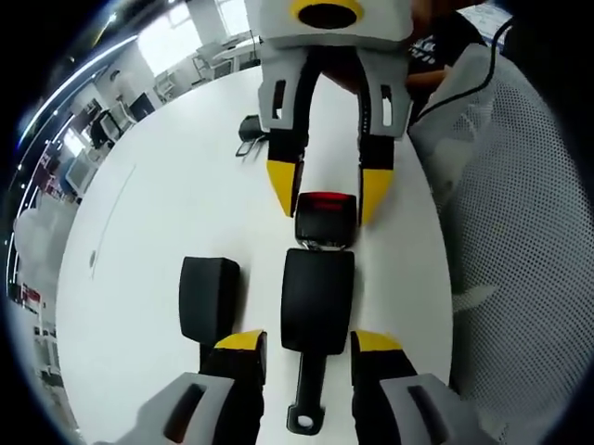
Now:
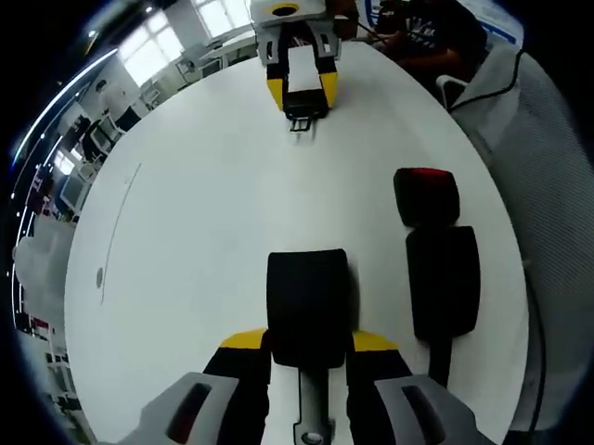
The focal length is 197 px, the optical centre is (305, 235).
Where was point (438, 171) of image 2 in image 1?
[338, 195]
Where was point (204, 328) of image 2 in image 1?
[153, 303]
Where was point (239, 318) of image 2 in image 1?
[173, 298]
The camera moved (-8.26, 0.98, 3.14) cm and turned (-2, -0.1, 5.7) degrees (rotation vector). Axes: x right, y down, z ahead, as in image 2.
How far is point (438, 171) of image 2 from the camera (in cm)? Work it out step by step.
Same point in image 1: (338, 195)
Lens distortion: too large to triangulate
Estimated depth ≈ 12.5 cm
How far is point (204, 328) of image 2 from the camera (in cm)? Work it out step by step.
Same point in image 1: (153, 303)
Lens distortion: too large to triangulate
Estimated depth ≈ 14.3 cm
